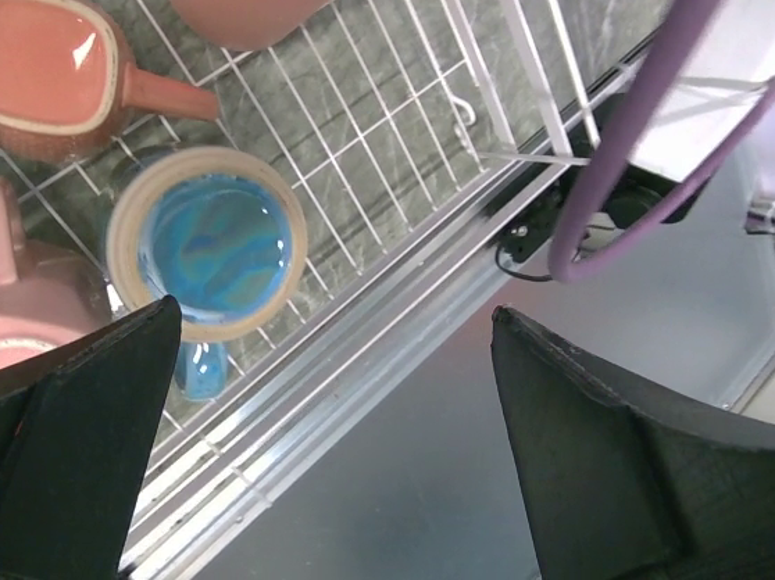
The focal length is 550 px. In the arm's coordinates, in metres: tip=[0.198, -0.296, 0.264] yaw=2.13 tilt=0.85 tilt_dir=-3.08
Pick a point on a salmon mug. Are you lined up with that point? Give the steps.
Salmon mug: at (42, 74)
Spot straight below the gripper: (238, 261)
Gap right in the picture ≈ -0.068 m
Gap up in the picture ≈ 0.072 m
Picture right, in the arm's axes = (cos(yaw), sin(yaw)) = (cos(2.13), sin(2.13)) = (-0.531, 0.848)
Picture up, in the arm's axes = (-sin(yaw), cos(yaw)) = (-0.848, -0.531)
Move = gap right × picture right + gap up × picture up = -0.068 × (-0.531, 0.848) + 0.072 × (-0.848, -0.531) = (-0.025, -0.096) m
Goal = tip + move = (0.198, -0.296) + (-0.025, -0.096) = (0.173, -0.392) m
Length of the move = √((-0.025)² + (-0.096)²) = 0.099 m
Lined up (within 0.02 m)? 0.099 ≥ 0.02, so no
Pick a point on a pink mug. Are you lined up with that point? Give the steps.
Pink mug: at (35, 296)
Spot straight below the gripper: (238, 261)
Gap right in the picture ≈ -0.077 m
Gap up in the picture ≈ -0.013 m
Picture right, in the arm's axes = (cos(yaw), sin(yaw)) = (cos(2.13), sin(2.13)) = (-0.531, 0.848)
Picture up, in the arm's axes = (-sin(yaw), cos(yaw)) = (-0.848, -0.531)
Move = gap right × picture right + gap up × picture up = -0.077 × (-0.531, 0.848) + (-0.013) × (-0.848, -0.531) = (0.052, -0.058) m
Goal = tip + move = (0.198, -0.296) + (0.052, -0.058) = (0.250, -0.354) m
Length of the move = √(0.052² + (-0.058)²) = 0.078 m
Lined up (within 0.02 m)? 0.078 ≥ 0.02, so no
